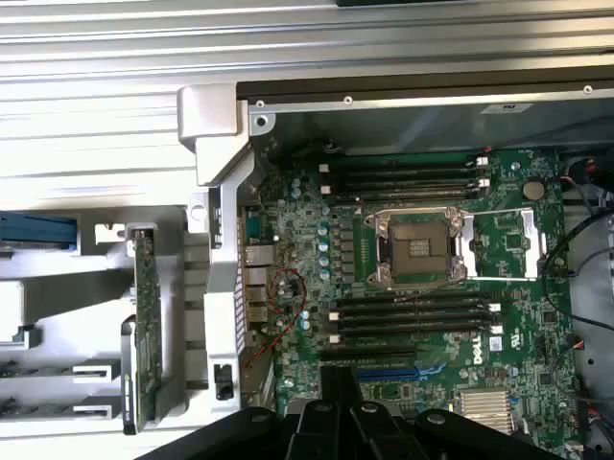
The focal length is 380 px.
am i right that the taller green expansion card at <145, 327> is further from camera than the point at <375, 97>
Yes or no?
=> yes
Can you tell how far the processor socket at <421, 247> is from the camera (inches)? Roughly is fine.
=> 14 in
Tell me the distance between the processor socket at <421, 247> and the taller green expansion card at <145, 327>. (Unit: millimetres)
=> 257 mm
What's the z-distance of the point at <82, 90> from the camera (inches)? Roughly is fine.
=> 15 in
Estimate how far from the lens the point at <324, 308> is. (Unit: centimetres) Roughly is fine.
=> 36 cm
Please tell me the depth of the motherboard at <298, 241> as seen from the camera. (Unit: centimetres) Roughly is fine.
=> 36 cm
